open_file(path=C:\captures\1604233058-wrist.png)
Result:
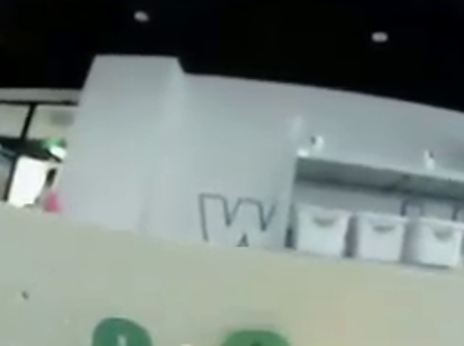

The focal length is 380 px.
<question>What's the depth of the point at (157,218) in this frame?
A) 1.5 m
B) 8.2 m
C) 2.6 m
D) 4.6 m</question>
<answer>C</answer>
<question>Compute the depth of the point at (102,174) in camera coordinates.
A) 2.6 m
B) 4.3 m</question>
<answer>A</answer>
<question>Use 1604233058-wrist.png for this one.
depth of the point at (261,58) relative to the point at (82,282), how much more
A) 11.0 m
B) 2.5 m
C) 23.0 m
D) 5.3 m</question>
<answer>B</answer>
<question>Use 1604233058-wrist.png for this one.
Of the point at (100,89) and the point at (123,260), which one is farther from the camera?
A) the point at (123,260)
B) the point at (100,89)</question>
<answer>B</answer>
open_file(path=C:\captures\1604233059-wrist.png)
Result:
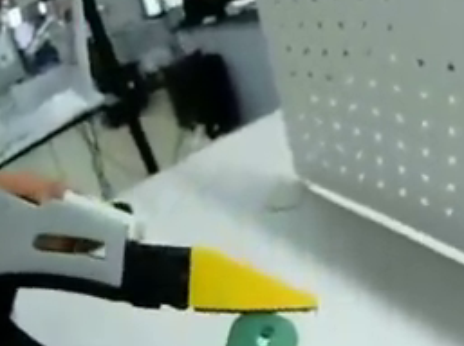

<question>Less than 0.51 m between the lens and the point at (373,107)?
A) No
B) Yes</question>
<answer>B</answer>
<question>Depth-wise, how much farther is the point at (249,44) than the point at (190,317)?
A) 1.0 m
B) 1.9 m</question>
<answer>B</answer>
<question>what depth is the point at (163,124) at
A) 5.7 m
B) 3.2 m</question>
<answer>B</answer>
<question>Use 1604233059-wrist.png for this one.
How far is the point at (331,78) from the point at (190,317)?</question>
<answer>0.3 m</answer>
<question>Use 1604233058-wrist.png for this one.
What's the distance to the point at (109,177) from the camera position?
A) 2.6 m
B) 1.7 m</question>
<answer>A</answer>
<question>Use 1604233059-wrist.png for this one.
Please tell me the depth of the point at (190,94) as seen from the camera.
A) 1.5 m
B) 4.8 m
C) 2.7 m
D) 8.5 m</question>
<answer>C</answer>
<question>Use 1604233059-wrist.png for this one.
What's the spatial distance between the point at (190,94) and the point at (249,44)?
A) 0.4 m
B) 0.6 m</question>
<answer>B</answer>
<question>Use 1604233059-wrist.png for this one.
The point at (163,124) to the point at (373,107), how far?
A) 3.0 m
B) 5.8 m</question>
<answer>A</answer>
